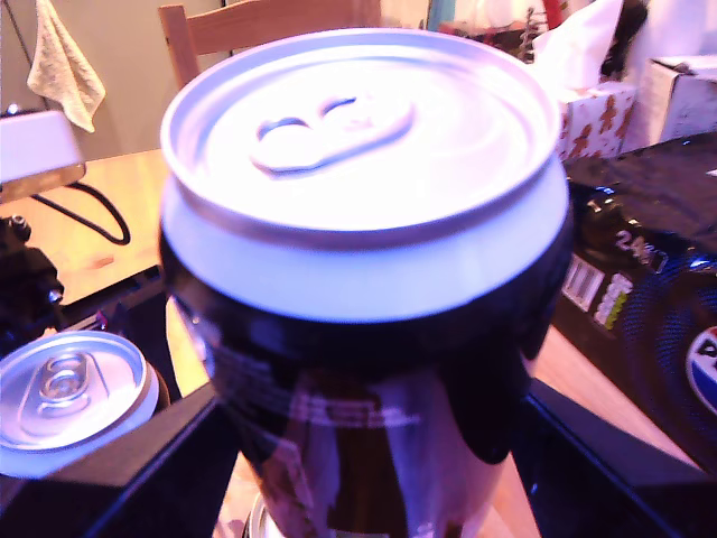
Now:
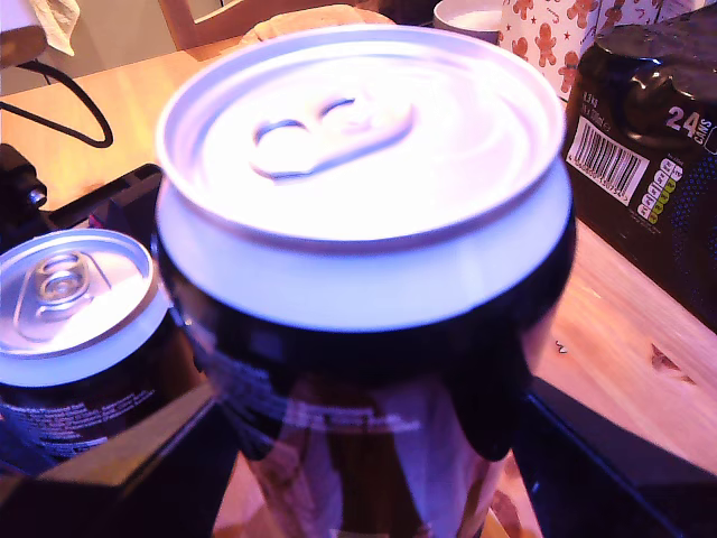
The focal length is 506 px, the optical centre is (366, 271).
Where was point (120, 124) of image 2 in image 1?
[136, 205]
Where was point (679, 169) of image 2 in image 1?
[629, 283]
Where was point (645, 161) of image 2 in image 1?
[601, 274]
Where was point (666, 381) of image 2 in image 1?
hidden
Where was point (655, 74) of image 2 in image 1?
[608, 200]
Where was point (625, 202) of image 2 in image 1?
[585, 308]
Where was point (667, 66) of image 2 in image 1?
[618, 195]
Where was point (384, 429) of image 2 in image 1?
moved
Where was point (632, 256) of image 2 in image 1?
[592, 357]
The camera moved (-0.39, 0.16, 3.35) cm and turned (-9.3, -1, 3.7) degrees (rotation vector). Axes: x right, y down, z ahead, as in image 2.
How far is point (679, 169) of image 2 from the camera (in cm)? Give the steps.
Match in image 1: (629, 283)
Lens distortion: small
With the camera's turn undone = (629, 283) rotated by (9.3, 1, -3.7) degrees = (641, 182)
Parallax in x = 641 - 679 = -38 px
Pixels from centre = 641 - 366 = 275 px
Depth = (focal length * move right - pixels from centre * move ahead) / parallax = (506 * (-0.39) - 275 * 3.35) / (-38) = (-197.34 - 921.25) / (-38) = -1118.59 / (-38) = 29.4 cm
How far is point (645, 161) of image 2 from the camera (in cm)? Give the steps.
Match in image 1: (601, 274)
Lens distortion: small
With the camera's turn undone = (601, 274) rotated by (9.3, 1, -3.7) degrees = (612, 175)
Parallax in x = 612 - 645 = -33 px
Pixels from centre = 612 - 366 = 246 px
Depth = (focal length * move right - pixels from centre * move ahead) / parallax = (506 * (-0.39) - 246 * 3.35) / (-33) = (-197.34 - 824.1) / (-33) = -1021.44 / (-33) = 31.0 cm
